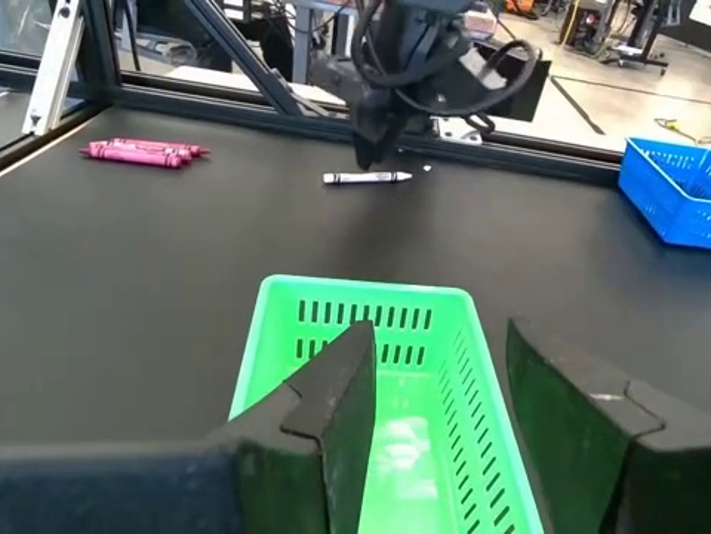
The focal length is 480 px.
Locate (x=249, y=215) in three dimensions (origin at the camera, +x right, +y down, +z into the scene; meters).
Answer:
(-0.088, -0.043, 0.415)

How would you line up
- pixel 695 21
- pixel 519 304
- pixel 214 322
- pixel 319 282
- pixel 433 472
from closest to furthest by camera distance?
pixel 433 472 → pixel 319 282 → pixel 214 322 → pixel 519 304 → pixel 695 21

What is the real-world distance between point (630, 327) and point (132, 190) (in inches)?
16.48

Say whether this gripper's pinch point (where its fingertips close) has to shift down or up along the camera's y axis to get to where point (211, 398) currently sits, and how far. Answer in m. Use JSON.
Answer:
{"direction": "down", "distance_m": 0.051}

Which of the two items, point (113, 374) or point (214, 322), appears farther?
point (214, 322)

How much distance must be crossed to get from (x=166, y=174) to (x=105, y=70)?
7.71 inches

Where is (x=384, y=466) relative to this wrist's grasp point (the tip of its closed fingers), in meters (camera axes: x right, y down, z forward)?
(-0.005, 0.078, 0.126)

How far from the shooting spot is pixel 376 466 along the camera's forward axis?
9.20 inches

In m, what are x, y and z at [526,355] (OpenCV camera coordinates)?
(0.032, 0.017, 0.089)

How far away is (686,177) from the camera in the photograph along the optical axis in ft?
1.768

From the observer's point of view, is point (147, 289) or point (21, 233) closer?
point (147, 289)

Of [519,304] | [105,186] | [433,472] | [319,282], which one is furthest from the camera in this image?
[105,186]

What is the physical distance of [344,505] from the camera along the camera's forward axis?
0.076 metres

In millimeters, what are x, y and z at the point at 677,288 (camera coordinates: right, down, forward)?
(276, 18, 389)

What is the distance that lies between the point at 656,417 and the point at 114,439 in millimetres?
244

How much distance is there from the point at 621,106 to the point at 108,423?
396.4cm

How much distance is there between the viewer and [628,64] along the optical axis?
173.64 inches

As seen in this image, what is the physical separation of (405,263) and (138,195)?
23.3 centimetres

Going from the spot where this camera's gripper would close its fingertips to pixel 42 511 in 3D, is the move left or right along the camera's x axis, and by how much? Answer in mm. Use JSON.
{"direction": "left", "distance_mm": 44}

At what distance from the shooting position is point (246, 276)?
1.141ft

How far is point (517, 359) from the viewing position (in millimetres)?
94

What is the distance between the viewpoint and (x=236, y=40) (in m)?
0.524

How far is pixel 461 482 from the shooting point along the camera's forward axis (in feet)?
0.715

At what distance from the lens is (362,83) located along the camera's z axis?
332mm

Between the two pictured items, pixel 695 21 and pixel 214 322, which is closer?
pixel 214 322

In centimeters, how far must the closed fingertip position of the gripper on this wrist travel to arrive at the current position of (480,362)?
12.9

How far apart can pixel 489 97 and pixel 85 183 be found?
0.344 meters
